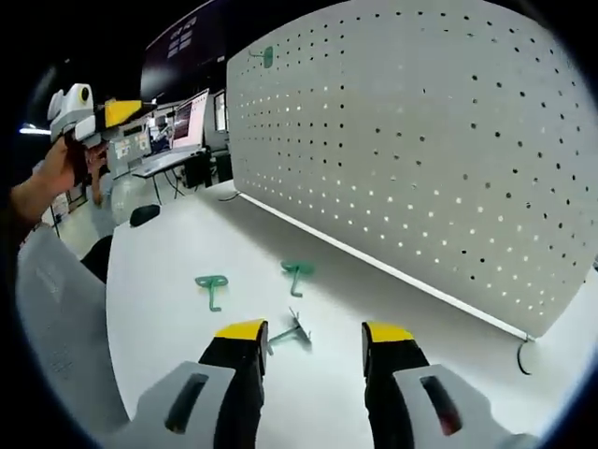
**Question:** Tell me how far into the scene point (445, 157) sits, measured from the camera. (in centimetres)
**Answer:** about 15.0 centimetres

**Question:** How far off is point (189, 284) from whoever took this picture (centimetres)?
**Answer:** about 22.7 centimetres

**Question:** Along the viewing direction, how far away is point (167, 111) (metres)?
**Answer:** about 3.863 metres

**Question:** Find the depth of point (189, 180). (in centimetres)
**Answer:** about 316.3 centimetres

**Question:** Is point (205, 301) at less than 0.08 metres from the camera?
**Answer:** nope

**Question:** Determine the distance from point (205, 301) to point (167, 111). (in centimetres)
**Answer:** about 651.4 centimetres

